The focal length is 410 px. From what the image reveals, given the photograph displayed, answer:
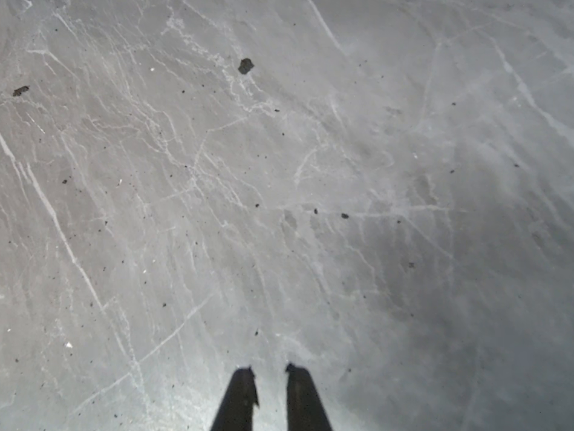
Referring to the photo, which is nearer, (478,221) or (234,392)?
(234,392)

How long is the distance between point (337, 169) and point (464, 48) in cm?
6.4

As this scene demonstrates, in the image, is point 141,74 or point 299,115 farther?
point 141,74

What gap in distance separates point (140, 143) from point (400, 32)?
123 mm

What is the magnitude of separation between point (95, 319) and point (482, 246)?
15.8 cm

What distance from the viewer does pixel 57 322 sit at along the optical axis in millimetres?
187

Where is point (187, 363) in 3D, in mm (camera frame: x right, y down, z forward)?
(-40, 53, 168)

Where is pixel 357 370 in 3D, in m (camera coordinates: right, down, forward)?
(0.024, 0.049, 0.151)

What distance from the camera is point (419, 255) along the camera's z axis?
0.486 ft

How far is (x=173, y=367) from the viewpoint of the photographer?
0.170m

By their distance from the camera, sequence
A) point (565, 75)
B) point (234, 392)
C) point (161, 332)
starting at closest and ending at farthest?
point (234, 392)
point (565, 75)
point (161, 332)

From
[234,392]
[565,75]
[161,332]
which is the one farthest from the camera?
[161,332]

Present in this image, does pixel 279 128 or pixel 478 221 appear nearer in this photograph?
pixel 478 221

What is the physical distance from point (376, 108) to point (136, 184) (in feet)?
0.360

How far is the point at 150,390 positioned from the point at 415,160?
0.134 metres

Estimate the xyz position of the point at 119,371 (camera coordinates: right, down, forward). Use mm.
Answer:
(-70, 59, 176)

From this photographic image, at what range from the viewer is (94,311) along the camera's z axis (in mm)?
183

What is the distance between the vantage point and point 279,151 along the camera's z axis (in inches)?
6.53

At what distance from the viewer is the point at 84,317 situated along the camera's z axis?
0.603 ft

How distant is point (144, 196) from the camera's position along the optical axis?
181mm

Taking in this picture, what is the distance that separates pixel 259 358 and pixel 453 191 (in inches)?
3.59

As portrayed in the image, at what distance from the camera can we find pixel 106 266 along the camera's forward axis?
0.601ft

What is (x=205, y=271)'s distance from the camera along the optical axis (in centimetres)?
17.0
